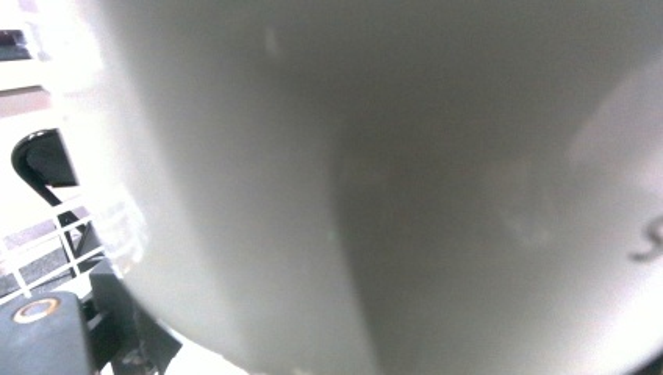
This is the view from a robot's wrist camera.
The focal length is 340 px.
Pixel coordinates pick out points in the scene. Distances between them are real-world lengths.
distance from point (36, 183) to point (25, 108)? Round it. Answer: 0.8 m.
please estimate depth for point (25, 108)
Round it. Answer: 1.3 m.
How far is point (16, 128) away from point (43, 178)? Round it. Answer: 0.8 m.
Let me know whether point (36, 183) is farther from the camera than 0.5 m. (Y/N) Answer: Y.
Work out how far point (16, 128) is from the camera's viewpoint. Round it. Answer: 1.3 m.
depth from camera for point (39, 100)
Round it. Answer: 1.3 m.
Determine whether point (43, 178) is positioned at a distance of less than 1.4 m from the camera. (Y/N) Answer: Y.
